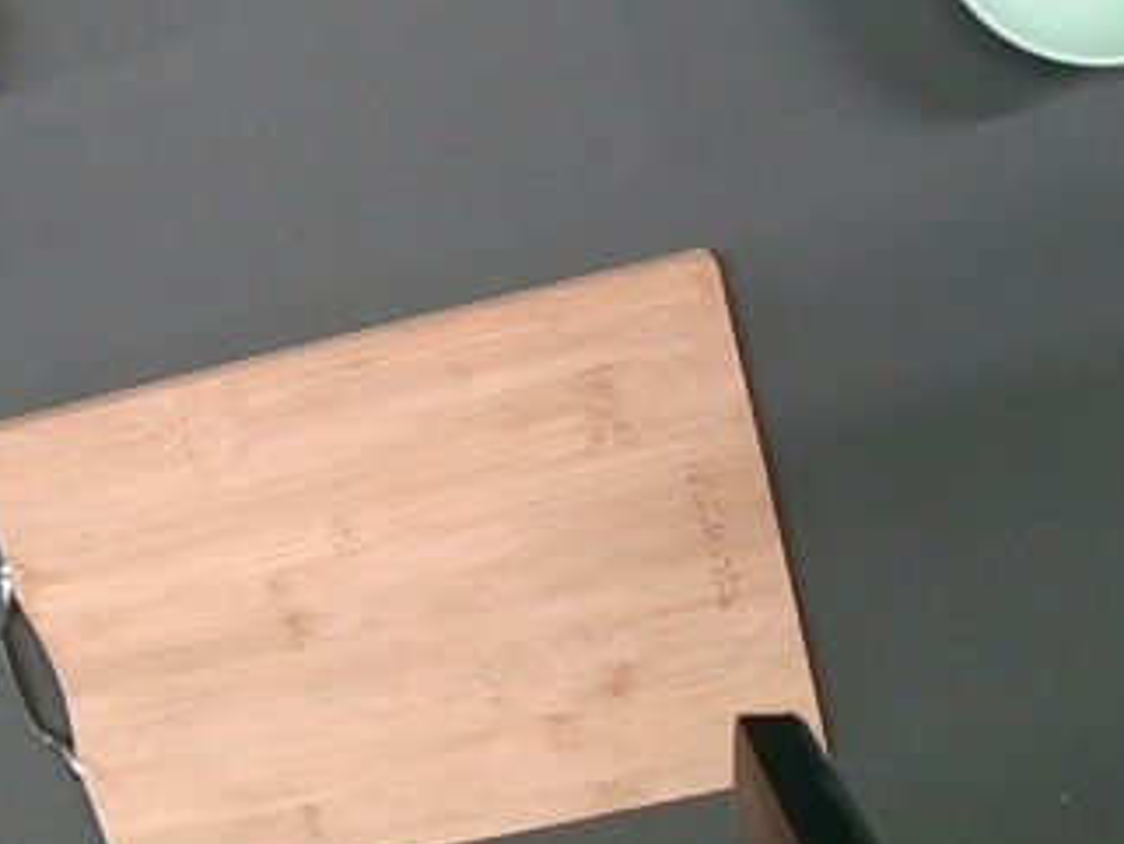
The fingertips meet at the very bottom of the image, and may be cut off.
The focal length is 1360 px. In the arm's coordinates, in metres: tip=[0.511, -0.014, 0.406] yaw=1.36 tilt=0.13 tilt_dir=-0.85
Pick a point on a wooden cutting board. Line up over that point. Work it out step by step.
Wooden cutting board: at (428, 583)
Where the gripper would land: (477, 252)
Offset right in the image ≈ -0.023 m
Offset up in the image ≈ -0.143 m
Image right, in the arm's axes = (cos(yaw), sin(yaw)) = (cos(1.36), sin(1.36)) = (0.209, 0.978)
Image up, in the arm's axes = (-sin(yaw), cos(yaw)) = (-0.978, 0.209)
Move = offset right × image right + offset up × image up = -0.023 × (0.209, 0.978) + (-0.143) × (-0.978, 0.209) = (0.135, -0.052) m
Goal = tip + move = (0.511, -0.014) + (0.135, -0.052) = (0.646, -0.066) m
Distance to move = √(0.135² + (-0.052)²) = 0.145 m
Lined up already (within 0.02 m)? 0.145 ≥ 0.02, so no
